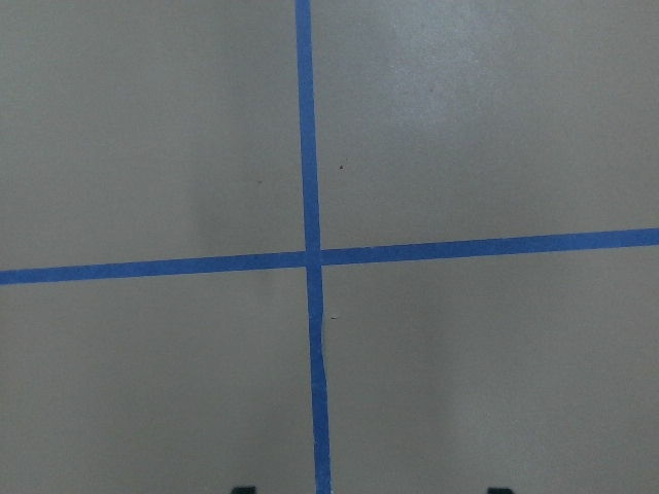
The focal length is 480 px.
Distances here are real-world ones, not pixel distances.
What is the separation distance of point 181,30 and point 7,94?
13.7 centimetres

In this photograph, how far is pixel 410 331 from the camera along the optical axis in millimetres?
295

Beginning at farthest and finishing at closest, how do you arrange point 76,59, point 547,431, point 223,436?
1. point 76,59
2. point 223,436
3. point 547,431

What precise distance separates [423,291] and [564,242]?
0.089 m

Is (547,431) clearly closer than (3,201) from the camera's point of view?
Yes

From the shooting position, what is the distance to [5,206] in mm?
336

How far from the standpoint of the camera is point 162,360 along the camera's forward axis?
0.315m

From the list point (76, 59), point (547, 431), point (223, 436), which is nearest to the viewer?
point (547, 431)

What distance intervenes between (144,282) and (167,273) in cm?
1.7

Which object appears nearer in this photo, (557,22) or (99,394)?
(557,22)

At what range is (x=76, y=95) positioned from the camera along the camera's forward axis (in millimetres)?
334

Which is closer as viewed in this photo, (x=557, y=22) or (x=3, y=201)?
(x=557, y=22)

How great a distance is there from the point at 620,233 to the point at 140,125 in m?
0.315

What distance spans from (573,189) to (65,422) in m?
0.362

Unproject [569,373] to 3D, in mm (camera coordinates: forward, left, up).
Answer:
(281, -143, -76)

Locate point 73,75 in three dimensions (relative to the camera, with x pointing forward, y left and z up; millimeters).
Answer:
(335, 181, 120)

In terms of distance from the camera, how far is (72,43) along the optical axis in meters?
0.336

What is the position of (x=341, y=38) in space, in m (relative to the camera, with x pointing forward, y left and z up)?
(0.310, -0.008, 0.135)

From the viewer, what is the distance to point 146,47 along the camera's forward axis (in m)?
0.328

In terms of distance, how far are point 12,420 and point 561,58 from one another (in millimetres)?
433

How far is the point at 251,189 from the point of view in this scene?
1.027 feet

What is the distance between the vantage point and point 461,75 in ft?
0.980

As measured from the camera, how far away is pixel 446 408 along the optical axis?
290mm
